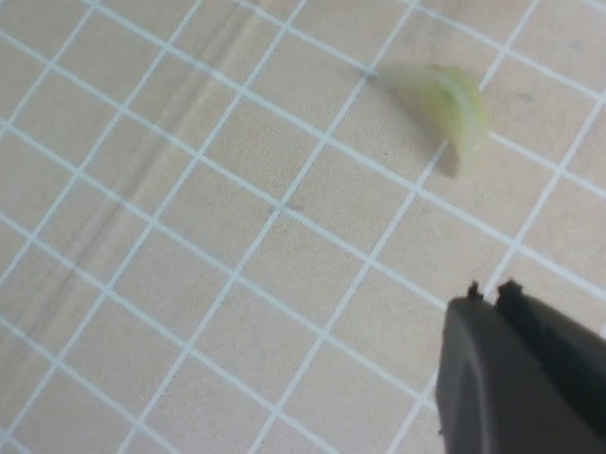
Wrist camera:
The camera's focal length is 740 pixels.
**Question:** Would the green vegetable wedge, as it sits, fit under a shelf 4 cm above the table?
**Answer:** yes

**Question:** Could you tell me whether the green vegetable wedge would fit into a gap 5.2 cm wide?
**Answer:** yes

